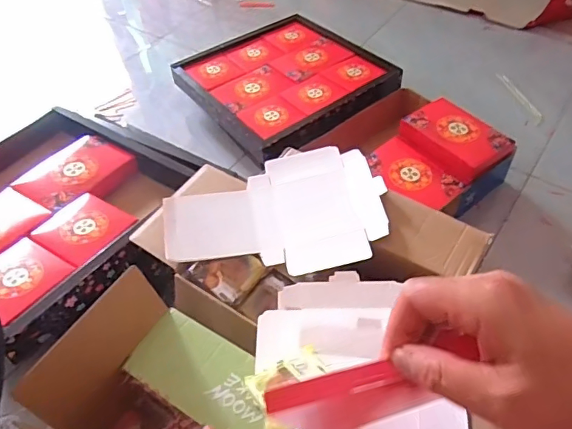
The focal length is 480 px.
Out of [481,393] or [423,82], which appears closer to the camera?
[481,393]

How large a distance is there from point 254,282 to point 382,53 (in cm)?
99.4

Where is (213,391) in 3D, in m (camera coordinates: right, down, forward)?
(-0.094, 0.230, 0.627)

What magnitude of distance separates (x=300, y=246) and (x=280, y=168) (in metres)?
0.17

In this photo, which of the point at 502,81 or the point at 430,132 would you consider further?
the point at 502,81

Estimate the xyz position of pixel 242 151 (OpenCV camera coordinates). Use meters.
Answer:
(-0.110, -0.161, 1.221)

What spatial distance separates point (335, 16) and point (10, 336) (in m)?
1.40

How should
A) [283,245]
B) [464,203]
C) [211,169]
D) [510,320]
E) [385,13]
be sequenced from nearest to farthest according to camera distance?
[510,320] < [283,245] < [211,169] < [464,203] < [385,13]

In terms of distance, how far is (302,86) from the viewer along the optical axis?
3.996ft

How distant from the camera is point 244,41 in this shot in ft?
4.57

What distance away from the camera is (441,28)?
1.50 metres

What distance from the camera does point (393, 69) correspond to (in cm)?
121.4

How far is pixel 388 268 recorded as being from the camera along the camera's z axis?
725 millimetres

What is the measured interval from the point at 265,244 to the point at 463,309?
1.848 feet

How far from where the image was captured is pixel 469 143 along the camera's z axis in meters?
0.99

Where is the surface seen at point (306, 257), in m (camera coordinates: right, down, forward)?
(0.033, 0.067, 0.755)

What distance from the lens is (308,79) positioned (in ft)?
4.06

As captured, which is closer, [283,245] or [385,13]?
[283,245]

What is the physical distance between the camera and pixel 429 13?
156.8 centimetres

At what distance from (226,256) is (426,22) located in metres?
1.16

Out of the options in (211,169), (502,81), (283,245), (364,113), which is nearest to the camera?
(283,245)

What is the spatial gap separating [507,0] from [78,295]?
167.3 cm

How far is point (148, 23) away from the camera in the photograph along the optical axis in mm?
1770
